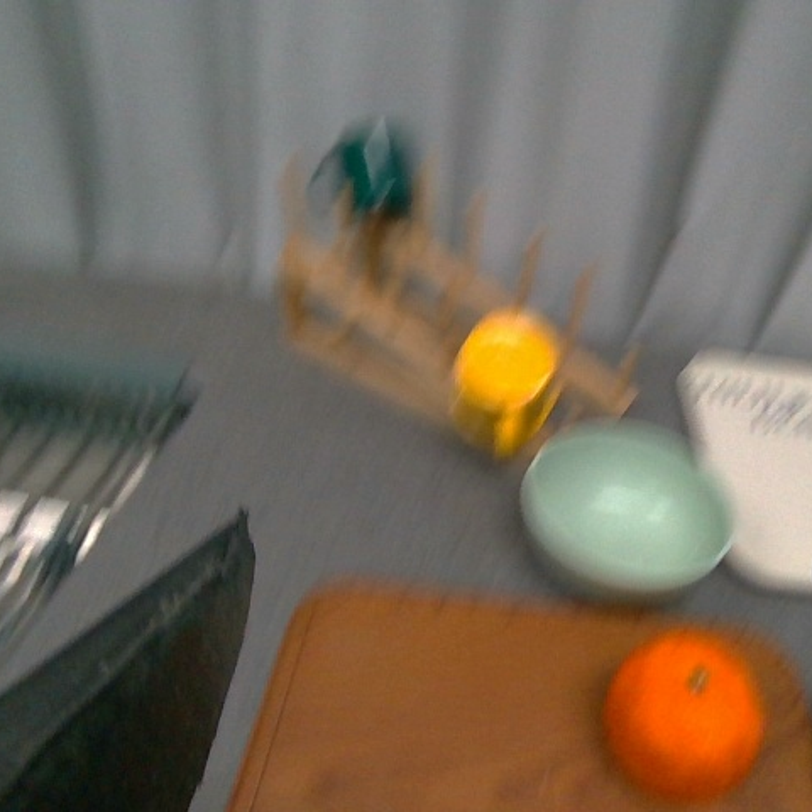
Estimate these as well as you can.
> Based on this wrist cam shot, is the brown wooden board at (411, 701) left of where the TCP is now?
yes
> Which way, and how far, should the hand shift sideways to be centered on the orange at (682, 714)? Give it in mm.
right: 92 millimetres
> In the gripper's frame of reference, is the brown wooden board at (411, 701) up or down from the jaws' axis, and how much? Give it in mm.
down: 245 millimetres
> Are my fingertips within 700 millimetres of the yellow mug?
yes
